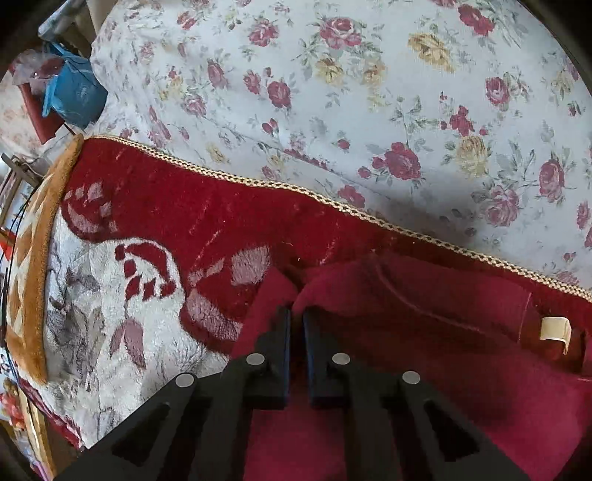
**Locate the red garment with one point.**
<425, 333>

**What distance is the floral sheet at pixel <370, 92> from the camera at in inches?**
4

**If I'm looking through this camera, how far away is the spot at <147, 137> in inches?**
10

